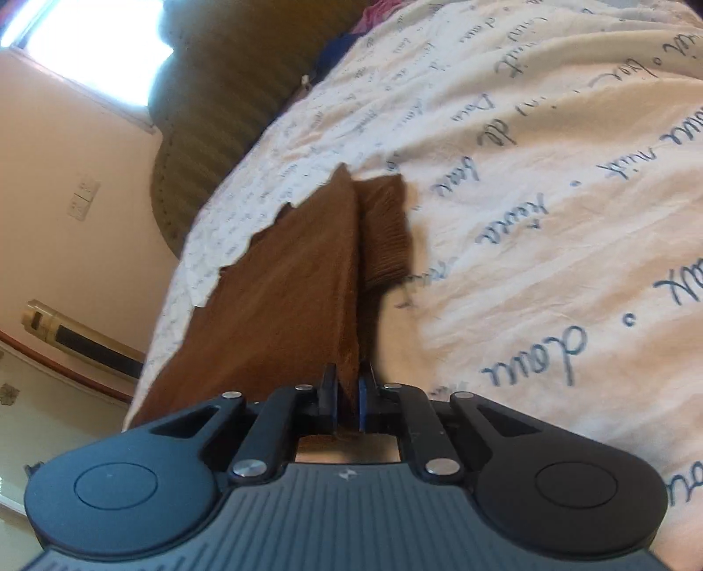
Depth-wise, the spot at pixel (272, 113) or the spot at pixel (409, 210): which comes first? The spot at pixel (409, 210).
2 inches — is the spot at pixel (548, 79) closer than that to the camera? No.
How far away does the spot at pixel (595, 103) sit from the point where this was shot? About 4.4 inches.
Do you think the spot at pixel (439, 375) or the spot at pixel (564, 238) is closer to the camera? The spot at pixel (564, 238).
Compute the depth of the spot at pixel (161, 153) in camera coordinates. About 40.0 inches.
